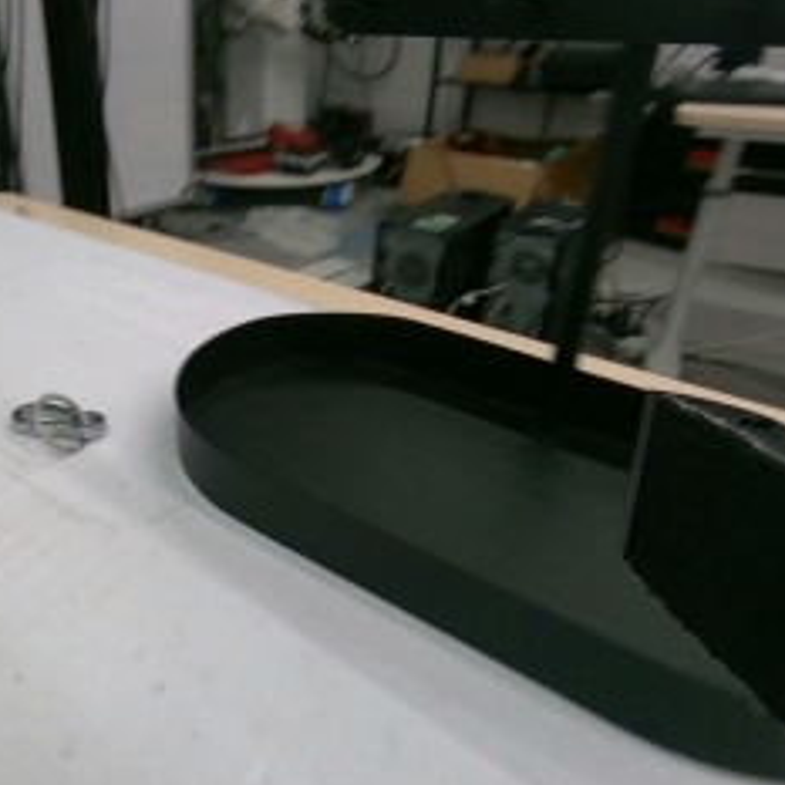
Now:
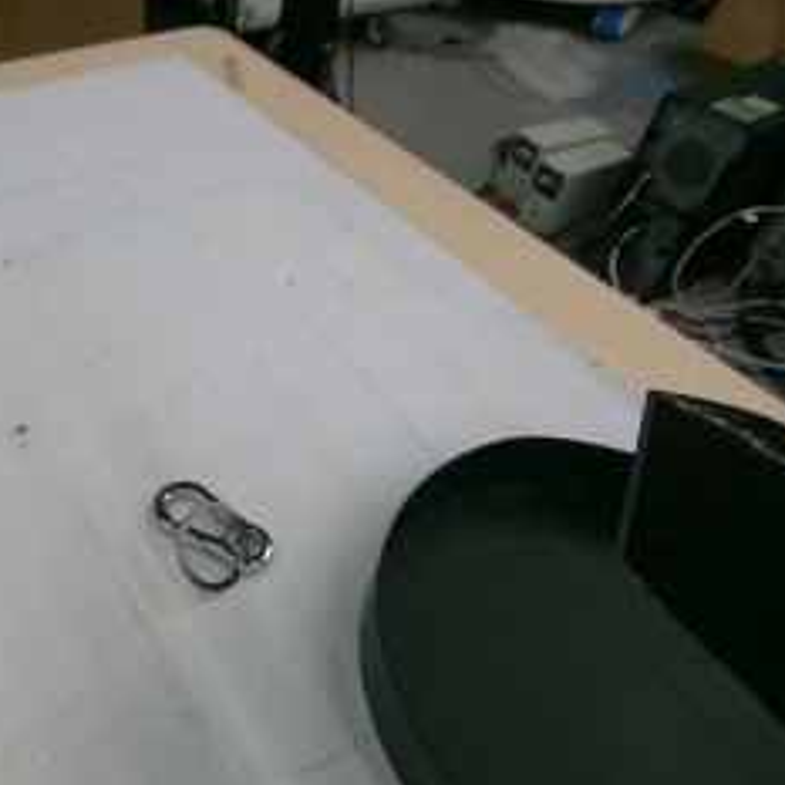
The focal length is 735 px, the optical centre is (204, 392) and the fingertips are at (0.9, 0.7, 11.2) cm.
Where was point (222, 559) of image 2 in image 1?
[70, 435]
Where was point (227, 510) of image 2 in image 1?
[70, 403]
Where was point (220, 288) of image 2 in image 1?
[39, 313]
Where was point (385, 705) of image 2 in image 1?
[210, 460]
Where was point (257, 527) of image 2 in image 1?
[92, 412]
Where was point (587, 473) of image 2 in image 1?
[317, 347]
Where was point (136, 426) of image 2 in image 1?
out of view
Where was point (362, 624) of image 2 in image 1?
[178, 438]
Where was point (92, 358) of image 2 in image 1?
out of view
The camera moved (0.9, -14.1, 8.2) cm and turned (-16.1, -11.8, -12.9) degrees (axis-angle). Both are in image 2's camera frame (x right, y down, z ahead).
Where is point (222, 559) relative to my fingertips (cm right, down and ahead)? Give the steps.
In image 1: (70, 435)
Lens distortion: small
With the camera's turn undone = (70, 435) rotated by (16.1, 11.8, 12.9) degrees = (238, 213)
Parallax in y = 213 - 559 = -346 px
Pixels from centre = 213 - 392 = -179 px
Depth = (focal length * move down - pixels from centre * move ahead) / parallax = (735 * (-14.1) - (-179) * 8.2) / (-346) = (-10363.5 - (-1467.8)) / (-346) = -8895.7 / (-346) = 25.7 cm
Right of the camera = (x - centre x) * depth / focal length = (222 - 204) * 25.7 / 735 = 0.6 cm
Down from the camera = (y - centre y) * depth / focal length = (559 - 392) * 25.7 / 735 = 5.8 cm
Offset = (right, down, depth) - fingertips = (0.6, 5.8, 25.7) - (0.9, 0.7, 11.2) = (-0.3, 5.1, 14.5) cm
Would closing now pinch that exact spot? no
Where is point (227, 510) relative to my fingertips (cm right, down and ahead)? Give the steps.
In image 1: (70, 403)
Lens distortion: small
With the camera's turn undone = (70, 403) rotated by (16.1, 11.8, 12.9) degrees = (245, 180)
Parallax in y = 180 - 510 = -330 px
Pixels from centre = 180 - 392 = -212 px
Depth = (focal length * move down - pixels from centre * move ahead) / parallax = (735 * (-14.1) - (-212) * 8.2) / (-330) = (-10363.5 - (-1738.4)) / (-330) = -8625.1 / (-330) = 26.1 cm
Right of the camera = (x - centre x) * depth / focal length = (227 - 204) * 26.1 / 735 = 0.8 cm
Down from the camera = (y - centre y) * depth / focal length = (510 - 392) * 26.1 / 735 = 4.2 cm
Offset = (right, down, depth) - fingertips = (0.8, 4.2, 26.1) - (0.9, 0.7, 11.2) = (-0.1, 3.5, 14.9) cm
Would closing now pinch that exact spot? no
